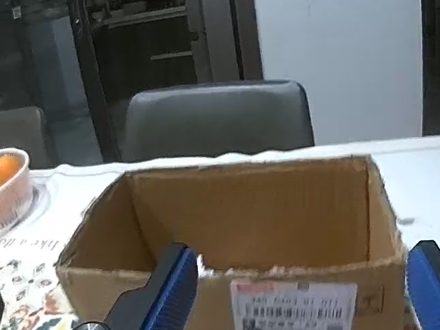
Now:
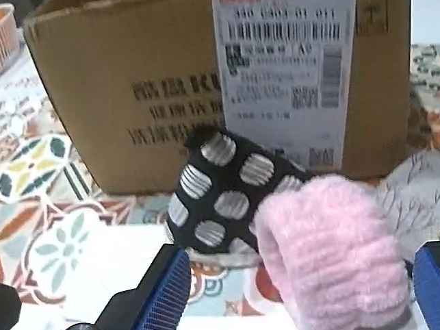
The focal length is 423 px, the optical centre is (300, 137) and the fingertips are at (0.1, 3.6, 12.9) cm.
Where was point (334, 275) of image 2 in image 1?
out of view
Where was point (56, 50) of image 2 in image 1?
[87, 297]
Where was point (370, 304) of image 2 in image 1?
out of view
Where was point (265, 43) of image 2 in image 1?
[277, 320]
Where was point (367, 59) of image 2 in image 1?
[364, 329]
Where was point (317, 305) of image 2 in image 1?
out of view
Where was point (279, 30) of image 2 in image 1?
[289, 312]
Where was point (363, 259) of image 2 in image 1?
out of view
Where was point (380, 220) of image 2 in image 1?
out of view
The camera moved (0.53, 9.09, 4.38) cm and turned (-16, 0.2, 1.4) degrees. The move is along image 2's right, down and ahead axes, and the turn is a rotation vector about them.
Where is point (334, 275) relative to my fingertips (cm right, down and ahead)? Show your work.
Same point in image 1: out of view, so can't triangulate
Estimated depth: about 17.5 cm
Right of the camera: about 1.5 cm
Down from the camera: about 5.9 cm
From the fingertips = (right, down, depth) - fingertips = (1.5, 5.9, 17.5) - (0.1, 3.6, 12.9) = (1.4, 2.3, 4.6) cm
Would the fingertips close on that exact spot? no
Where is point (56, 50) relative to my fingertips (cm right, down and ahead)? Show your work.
Same point in image 1: (87, 297)
Lens distortion: too large to triangulate
Estimated depth: about 21.9 cm
Right of the camera: about -14.6 cm
Down from the camera: about -5.2 cm
From the fingertips = (right, down, depth) - fingertips = (-14.6, -5.2, 21.9) - (0.1, 3.6, 12.9) = (-14.7, -8.8, 9.0) cm
Would the fingertips close on that exact spot? no
